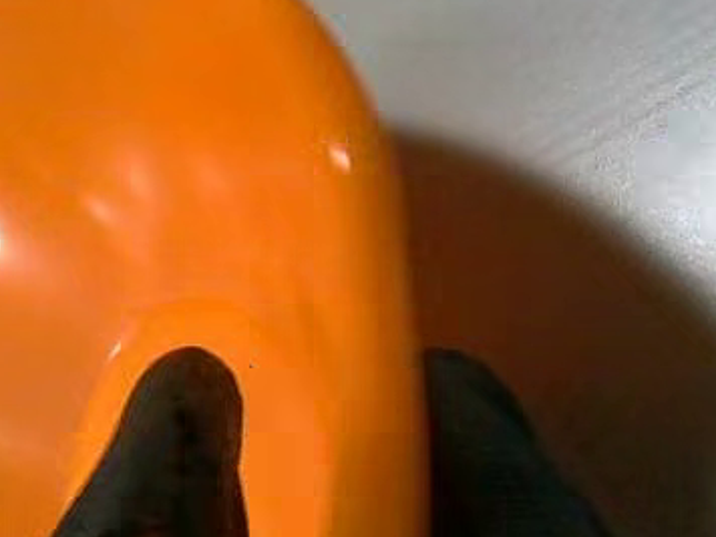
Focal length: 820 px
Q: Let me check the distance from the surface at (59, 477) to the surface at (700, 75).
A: The 3D distance between the surface at (59, 477) and the surface at (700, 75) comes to 16.2 cm.
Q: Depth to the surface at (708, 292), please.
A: The distance from the camera to the surface at (708, 292) comes out to 10.2 cm.
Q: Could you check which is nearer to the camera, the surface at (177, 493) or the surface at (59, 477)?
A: Between the surface at (177, 493) and the surface at (59, 477), the one closer to the camera is the surface at (177, 493).
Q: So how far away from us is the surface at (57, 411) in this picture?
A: From where the picture was taken, the surface at (57, 411) is about 19.2 cm away.
